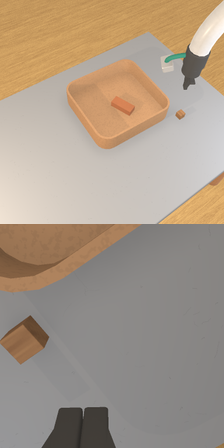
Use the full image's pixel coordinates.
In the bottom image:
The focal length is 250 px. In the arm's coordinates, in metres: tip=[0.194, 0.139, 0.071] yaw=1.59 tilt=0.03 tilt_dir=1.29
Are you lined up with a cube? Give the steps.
Cube: pixel (25, 340)
Where the gripper would land: (89, 333)
Offset right in the image ≈ -0.044 m
Offset up in the image ≈ 0.004 m
Image right, in the arm's axes = (cos(yaw), sin(yaw)) = (cos(1.59), sin(1.59)) = (-0.019, 1.000)
Image up, in the arm's axes = (-sin(yaw), cos(yaw)) = (-1.000, -0.019)
Move = offset right · image right + offset up · image up = -0.044 · (-0.019, 1.000) + 0.004 · (-1.000, -0.019) = (-0.003, -0.044) m
Target = tip + move = (0.194, 0.139) + (-0.003, -0.044) = (0.191, 0.095) m
Distance to move = √((-0.003)² + (-0.044)²) = 0.044 m
Lined up (within 0.02 m)? 0.044 ≥ 0.02, so no
